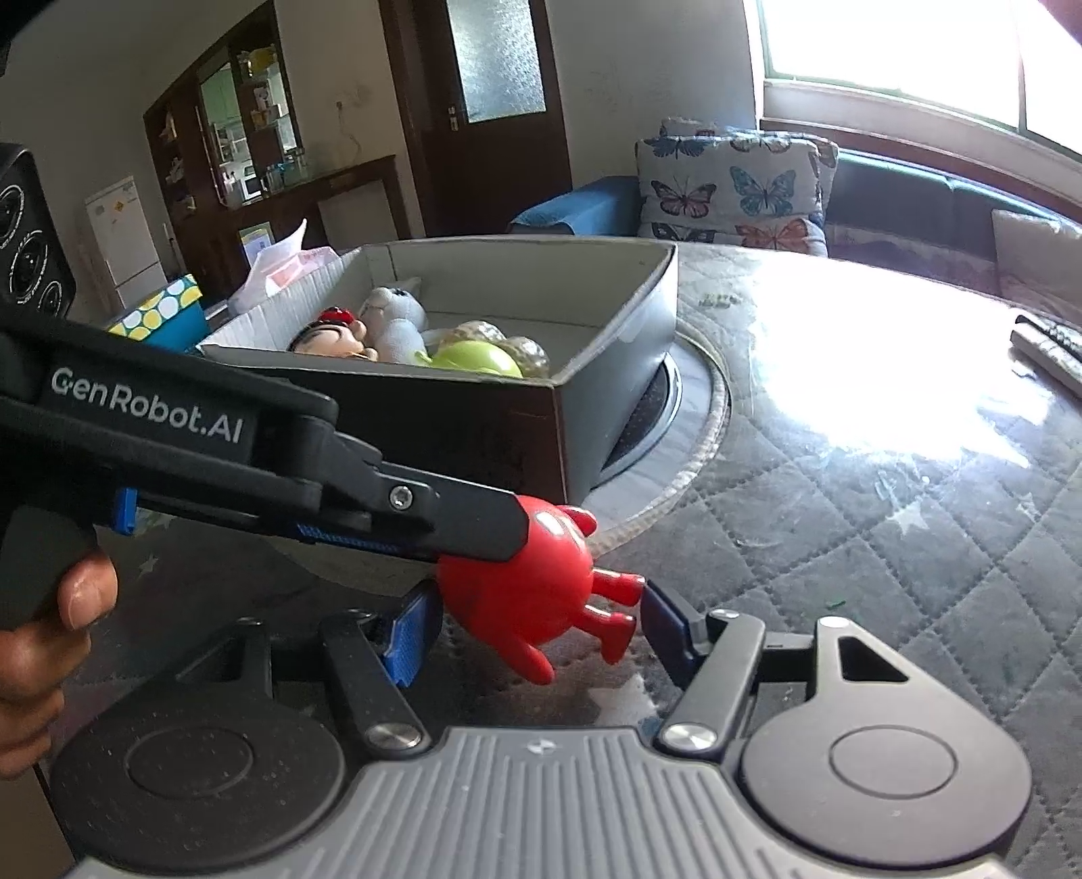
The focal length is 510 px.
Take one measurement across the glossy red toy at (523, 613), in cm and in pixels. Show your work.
Real size: about 3.7 cm
Edges: (486, 644), (592, 558)
Size in the image = sqrt((592 - 486)^2 + (644 - 558)^2) = 136 px
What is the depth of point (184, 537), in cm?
24.5
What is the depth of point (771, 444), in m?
0.237
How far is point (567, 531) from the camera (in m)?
0.134
